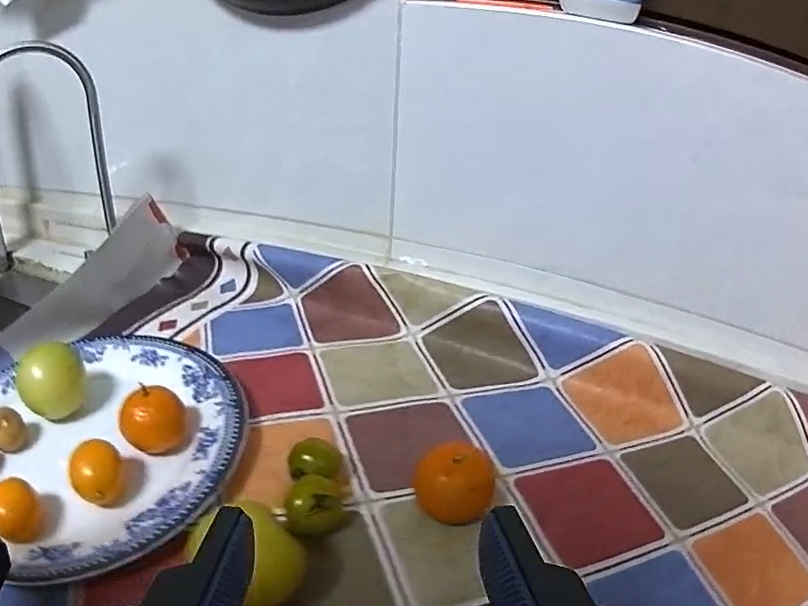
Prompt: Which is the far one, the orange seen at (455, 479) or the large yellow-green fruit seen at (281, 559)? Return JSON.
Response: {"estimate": "orange"}

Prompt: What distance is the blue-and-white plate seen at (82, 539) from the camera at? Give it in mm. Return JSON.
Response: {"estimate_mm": 243}

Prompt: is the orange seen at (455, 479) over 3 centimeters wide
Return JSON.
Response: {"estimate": true}

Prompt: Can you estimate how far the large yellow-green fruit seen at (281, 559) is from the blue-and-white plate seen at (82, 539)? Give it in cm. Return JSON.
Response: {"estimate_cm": 11.4}

